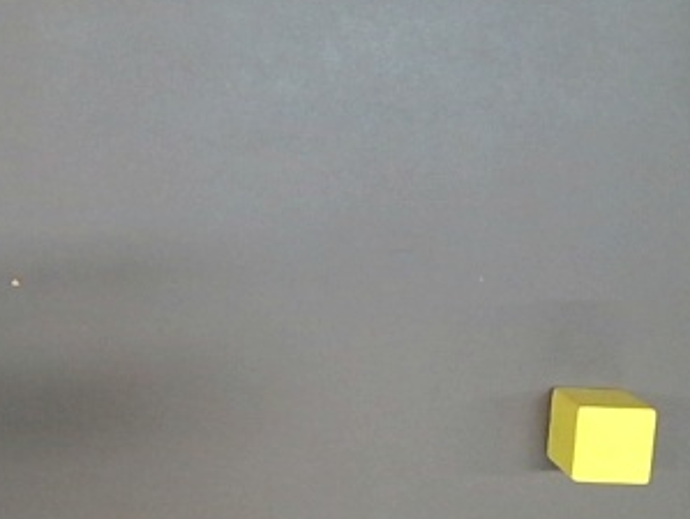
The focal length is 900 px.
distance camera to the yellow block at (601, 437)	59.3 centimeters
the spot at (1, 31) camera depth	55.7 centimeters
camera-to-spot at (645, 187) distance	62.7 centimeters
